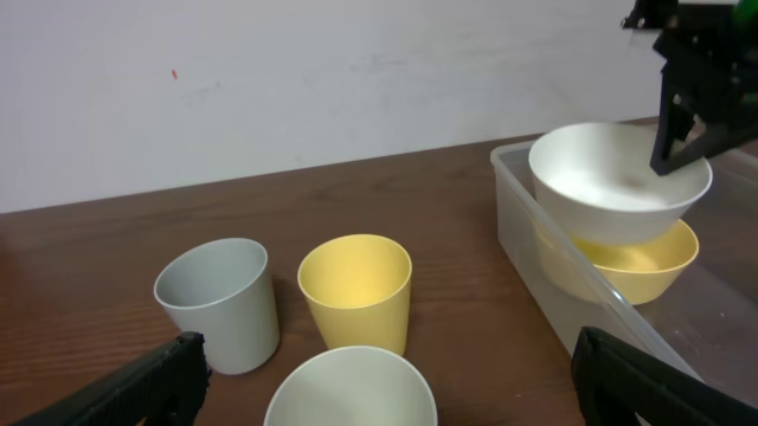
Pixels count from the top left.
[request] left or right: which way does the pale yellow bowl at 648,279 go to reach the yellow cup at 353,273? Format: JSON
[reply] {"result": "left"}
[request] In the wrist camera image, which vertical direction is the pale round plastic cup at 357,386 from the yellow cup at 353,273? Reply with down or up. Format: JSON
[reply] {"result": "down"}
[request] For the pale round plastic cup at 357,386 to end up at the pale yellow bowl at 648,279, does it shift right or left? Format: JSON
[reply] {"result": "right"}
